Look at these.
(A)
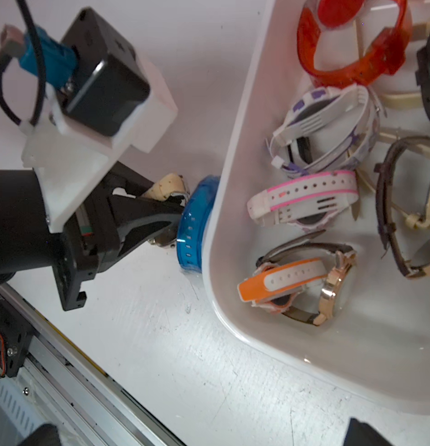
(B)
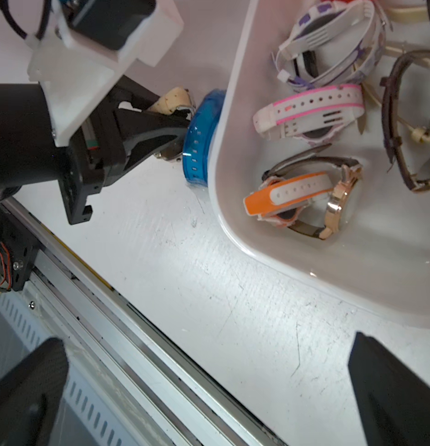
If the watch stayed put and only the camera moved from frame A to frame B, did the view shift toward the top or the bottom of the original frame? the bottom
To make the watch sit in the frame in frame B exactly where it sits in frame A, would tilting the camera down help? no
